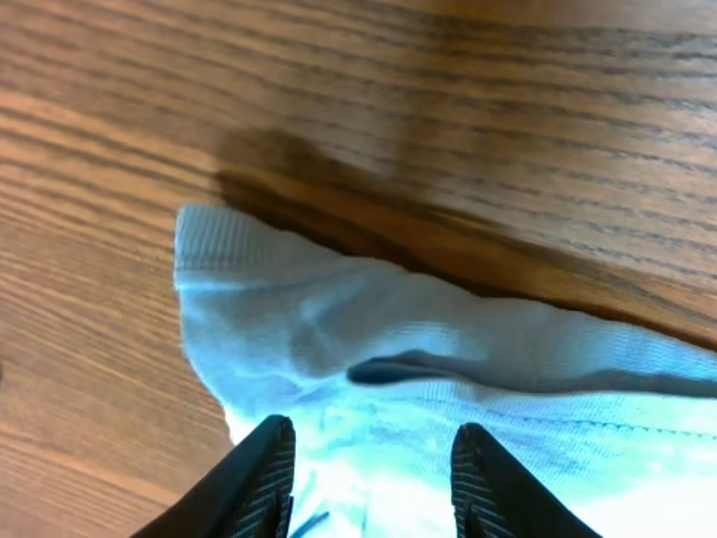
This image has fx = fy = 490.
**Question:** please estimate depth for the spot at column 678, row 66
Give it in millimetres.
**Answer:** Approx. 82 mm.

**Question:** Please verify whether the lens is less than 200 mm from the spot at column 236, row 319. (yes/no)
**Answer:** Yes.

**Question:** What's the distance to the spot at column 224, row 70 from the camera position, in millimetres?
**Answer:** Approx. 108 mm.

**Question:** From where the camera stands, is the spot at column 547, row 26 or the spot at column 634, row 486 closer?
**Answer:** The spot at column 547, row 26.

**Question:** The spot at column 628, row 461 closer than 200 mm to the lens? (yes/no)
**Answer:** Yes.

